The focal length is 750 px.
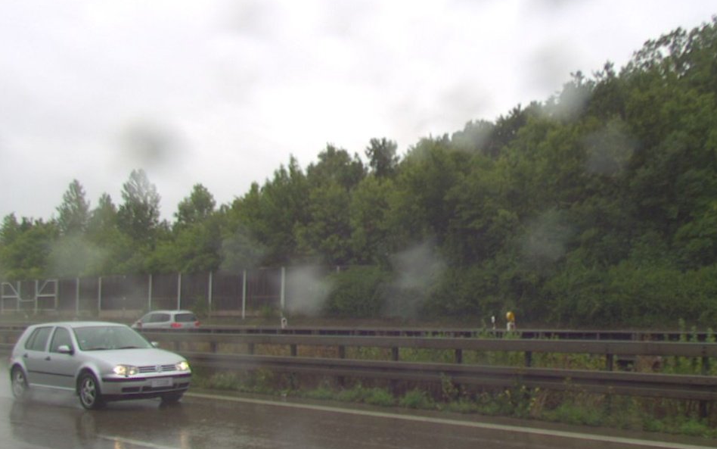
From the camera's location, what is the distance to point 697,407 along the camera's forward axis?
9.36 metres

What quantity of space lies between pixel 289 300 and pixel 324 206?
676 centimetres

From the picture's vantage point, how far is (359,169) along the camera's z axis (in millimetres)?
60073

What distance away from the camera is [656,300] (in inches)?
1352

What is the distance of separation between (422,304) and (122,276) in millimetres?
31998

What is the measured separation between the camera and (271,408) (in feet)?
46.5

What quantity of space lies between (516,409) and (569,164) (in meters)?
32.7

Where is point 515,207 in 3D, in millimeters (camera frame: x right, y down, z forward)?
(9301, -948, 44983)

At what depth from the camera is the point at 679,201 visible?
35.7 meters

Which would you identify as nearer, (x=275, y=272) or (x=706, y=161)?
(x=706, y=161)

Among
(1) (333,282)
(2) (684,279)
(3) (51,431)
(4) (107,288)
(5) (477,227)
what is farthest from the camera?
(4) (107,288)

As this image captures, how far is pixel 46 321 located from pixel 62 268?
568 cm

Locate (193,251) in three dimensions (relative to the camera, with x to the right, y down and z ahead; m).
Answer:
(-12.93, 2.09, 59.66)

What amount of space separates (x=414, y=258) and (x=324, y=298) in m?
6.64

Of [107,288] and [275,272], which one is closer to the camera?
[275,272]

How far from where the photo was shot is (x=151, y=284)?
205 ft

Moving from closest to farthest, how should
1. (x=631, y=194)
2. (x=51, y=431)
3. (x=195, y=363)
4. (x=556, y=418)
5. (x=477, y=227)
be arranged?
(x=556, y=418), (x=51, y=431), (x=195, y=363), (x=631, y=194), (x=477, y=227)

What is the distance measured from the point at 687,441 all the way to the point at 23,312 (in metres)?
78.9

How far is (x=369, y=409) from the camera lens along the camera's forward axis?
12670 millimetres

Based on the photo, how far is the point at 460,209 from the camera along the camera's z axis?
46.7 m

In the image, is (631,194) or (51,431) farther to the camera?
(631,194)

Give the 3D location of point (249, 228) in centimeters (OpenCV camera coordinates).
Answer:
(-803, 33, 5615)

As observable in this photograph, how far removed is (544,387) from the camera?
10806mm
